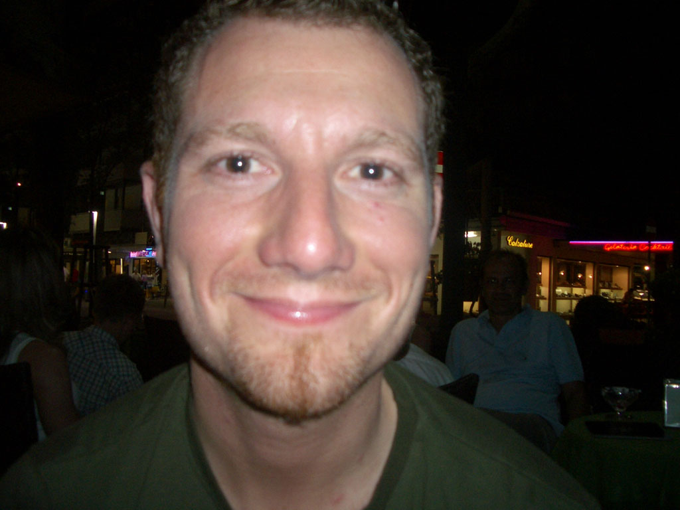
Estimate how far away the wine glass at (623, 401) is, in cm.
207.0
